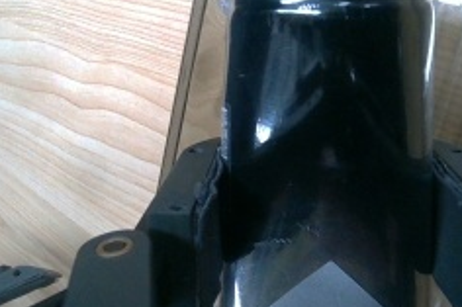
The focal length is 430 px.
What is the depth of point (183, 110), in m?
0.205
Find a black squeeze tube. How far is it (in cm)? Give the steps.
Location: (327, 202)
Endpoints: (224, 144), (429, 147)
Span in the image = sqrt((429 - 224)**2 + (147 - 144)**2) = 205 px
Actual span ~ 3.9 cm
Depth = focal length * actual span / span in the image = 430 * 3.9 / 205 = 8.2 cm
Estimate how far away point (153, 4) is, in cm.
20.7
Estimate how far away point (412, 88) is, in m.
0.076
